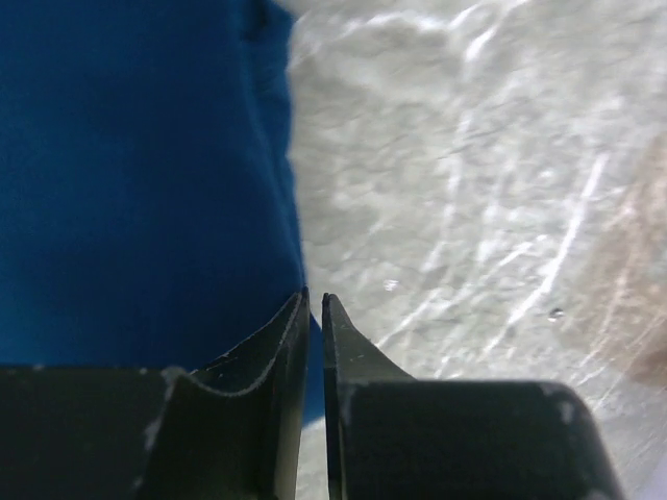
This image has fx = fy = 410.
Seen from the camera, the surface at column 309, row 71 lies at a depth of 0.150 metres.
Seen from the camera, the surface at column 588, row 206 lies at a depth of 0.277 metres.
Seen from the camera, the surface at column 389, row 65 lies at a depth of 0.164 metres.
Seen from the camera, the surface at column 619, row 46 lies at a depth of 0.227 metres.
Seen from the camera, the surface at column 535, row 141 lies at a depth of 0.225 metres.
Seen from the camera, the surface at column 500, row 160 lies at a depth of 0.218 metres.
